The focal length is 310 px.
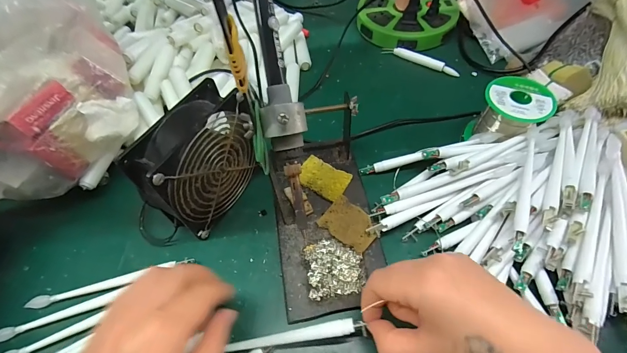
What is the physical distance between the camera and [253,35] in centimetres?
44.8

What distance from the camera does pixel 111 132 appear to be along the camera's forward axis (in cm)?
32.7

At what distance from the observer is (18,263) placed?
323mm

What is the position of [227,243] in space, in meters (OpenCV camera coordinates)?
(-0.091, 0.071, 0.326)

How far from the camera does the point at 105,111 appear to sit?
0.325m

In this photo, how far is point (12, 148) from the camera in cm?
27.7

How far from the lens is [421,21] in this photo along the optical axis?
1.504ft

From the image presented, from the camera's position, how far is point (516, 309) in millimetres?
186

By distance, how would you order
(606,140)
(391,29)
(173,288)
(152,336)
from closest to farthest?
(152,336)
(173,288)
(606,140)
(391,29)

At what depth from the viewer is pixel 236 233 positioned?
333 mm

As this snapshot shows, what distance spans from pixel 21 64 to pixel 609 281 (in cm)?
54.4

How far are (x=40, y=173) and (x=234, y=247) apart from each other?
0.203m

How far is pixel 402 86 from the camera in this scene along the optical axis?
440 millimetres

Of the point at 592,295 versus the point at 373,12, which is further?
the point at 373,12

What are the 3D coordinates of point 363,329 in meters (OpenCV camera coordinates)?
(0.040, 0.120, 0.241)

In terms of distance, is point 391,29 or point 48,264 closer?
point 48,264

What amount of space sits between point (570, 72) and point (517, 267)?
0.256 m

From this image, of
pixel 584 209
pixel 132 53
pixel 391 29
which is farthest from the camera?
pixel 391 29

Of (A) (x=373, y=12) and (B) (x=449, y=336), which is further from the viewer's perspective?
(A) (x=373, y=12)

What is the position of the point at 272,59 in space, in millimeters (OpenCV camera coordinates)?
(-28, -80, 209)

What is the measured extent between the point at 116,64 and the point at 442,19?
45.3 cm

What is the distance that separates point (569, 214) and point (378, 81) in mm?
278

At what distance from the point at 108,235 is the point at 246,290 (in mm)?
170
